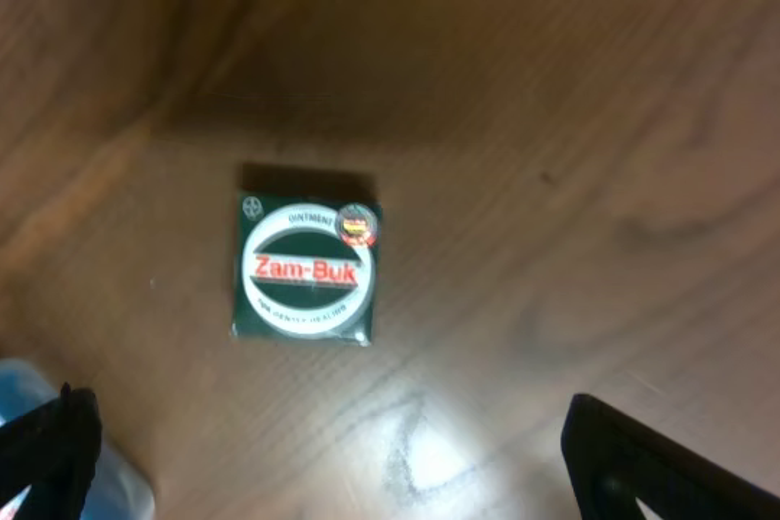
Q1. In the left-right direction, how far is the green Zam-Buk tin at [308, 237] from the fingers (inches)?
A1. left: 0.4 in

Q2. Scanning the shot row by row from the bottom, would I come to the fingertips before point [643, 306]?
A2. yes

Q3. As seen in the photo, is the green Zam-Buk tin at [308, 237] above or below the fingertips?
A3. above

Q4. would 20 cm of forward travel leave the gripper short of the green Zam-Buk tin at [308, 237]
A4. no

